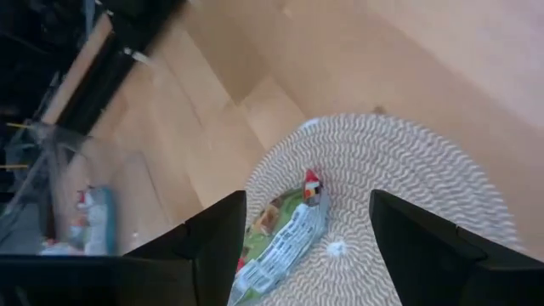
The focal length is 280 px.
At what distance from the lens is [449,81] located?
7.71 inches

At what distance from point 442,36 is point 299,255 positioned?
197 millimetres

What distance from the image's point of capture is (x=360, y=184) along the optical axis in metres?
0.211

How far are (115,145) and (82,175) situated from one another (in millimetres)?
100

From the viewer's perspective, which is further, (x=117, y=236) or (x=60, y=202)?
(x=60, y=202)

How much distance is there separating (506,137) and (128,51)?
446mm

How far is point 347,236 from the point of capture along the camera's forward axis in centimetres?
21.0

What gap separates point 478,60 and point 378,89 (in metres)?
0.068

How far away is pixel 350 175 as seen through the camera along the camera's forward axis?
0.710 feet

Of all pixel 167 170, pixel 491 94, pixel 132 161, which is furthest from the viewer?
pixel 132 161

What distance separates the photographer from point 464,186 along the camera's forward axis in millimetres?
178

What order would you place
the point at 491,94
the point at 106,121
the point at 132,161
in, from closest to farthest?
1. the point at 491,94
2. the point at 132,161
3. the point at 106,121

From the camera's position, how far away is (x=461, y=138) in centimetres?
18.5

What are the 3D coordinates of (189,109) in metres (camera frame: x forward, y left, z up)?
(0.344, 0.105, 0.058)

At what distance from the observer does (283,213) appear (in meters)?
0.216

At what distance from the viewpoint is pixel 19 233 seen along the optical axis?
0.408m

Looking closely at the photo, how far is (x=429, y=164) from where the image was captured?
19.0 centimetres

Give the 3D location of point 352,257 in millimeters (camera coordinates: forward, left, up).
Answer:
(205, -59, -76)

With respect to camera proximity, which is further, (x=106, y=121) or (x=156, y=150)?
(x=106, y=121)

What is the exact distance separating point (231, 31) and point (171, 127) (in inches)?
5.65

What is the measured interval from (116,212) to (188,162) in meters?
0.148

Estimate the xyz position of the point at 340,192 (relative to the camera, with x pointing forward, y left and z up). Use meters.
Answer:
(0.218, -0.053, -0.029)

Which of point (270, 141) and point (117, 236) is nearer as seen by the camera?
point (270, 141)
